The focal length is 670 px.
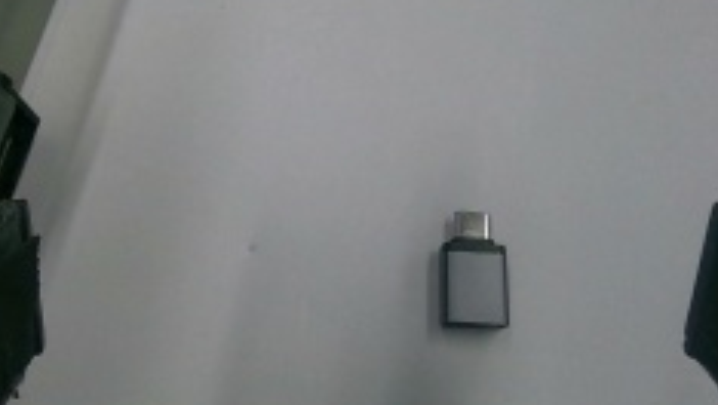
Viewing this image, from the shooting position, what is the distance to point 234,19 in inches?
6.88

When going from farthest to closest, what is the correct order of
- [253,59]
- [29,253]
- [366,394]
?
1. [253,59]
2. [366,394]
3. [29,253]

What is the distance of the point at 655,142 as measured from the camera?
175 mm

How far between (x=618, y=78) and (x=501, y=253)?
63 mm

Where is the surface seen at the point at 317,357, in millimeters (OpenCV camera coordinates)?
(-10, 35, 150)

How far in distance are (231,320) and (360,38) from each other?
8.1 cm

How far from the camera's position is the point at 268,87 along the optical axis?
169mm

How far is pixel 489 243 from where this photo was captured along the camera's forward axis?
0.507 feet

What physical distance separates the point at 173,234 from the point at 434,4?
0.304 ft

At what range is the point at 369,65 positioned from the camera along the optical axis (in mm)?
174

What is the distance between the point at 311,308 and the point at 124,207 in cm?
5.1

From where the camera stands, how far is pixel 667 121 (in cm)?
17.8

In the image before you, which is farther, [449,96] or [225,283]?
[449,96]

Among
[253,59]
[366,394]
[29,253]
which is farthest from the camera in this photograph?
[253,59]

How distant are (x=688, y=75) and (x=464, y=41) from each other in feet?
0.196

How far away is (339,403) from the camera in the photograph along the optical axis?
14.7cm

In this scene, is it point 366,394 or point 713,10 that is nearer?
point 366,394

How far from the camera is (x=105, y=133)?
6.35 inches

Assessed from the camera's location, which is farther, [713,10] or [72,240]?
[713,10]

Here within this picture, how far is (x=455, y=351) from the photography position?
0.154 m

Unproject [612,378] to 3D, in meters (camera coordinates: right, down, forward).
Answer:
(0.056, 0.040, 0.156)

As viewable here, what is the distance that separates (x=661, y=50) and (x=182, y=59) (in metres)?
0.128

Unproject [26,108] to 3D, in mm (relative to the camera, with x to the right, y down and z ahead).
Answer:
(-76, -21, 145)
